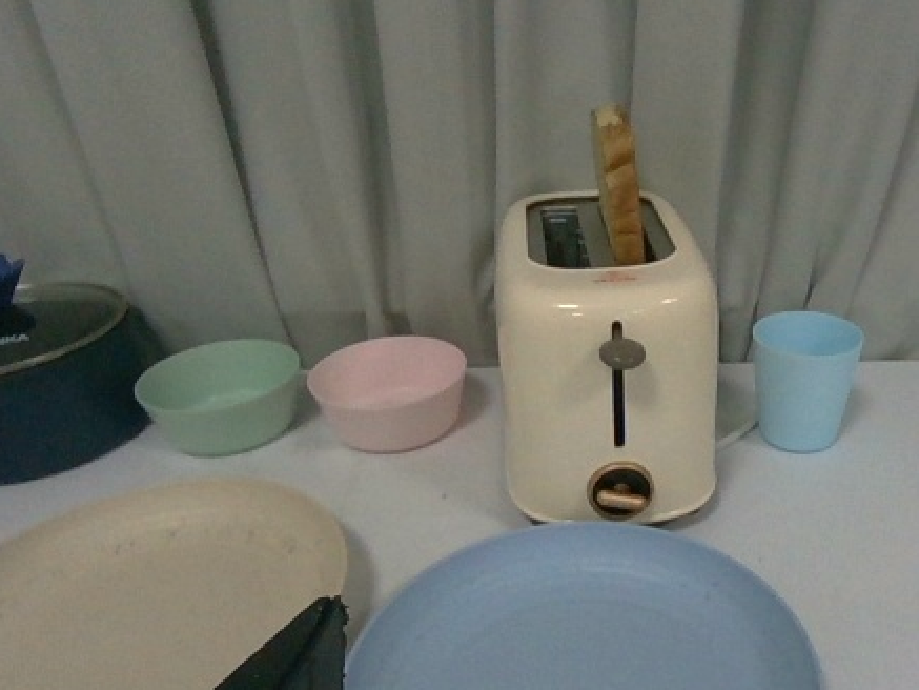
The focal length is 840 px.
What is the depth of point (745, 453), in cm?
60.2
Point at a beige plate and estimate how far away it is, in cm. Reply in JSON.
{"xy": [72, 644], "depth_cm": 45.3}
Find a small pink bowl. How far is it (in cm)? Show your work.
Pixel: (409, 377)
Opposite edges: (312, 394), (461, 394)
Span in the image = 461 - 312 = 149 px
True span ~ 11.1 cm
Distance from the camera = focal length * true span / span in the image = 840 * 11.1 / 149 = 62.6 cm
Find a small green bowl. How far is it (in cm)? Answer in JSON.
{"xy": [236, 413], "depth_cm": 60.1}
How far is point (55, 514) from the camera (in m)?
0.564
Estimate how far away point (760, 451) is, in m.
0.605
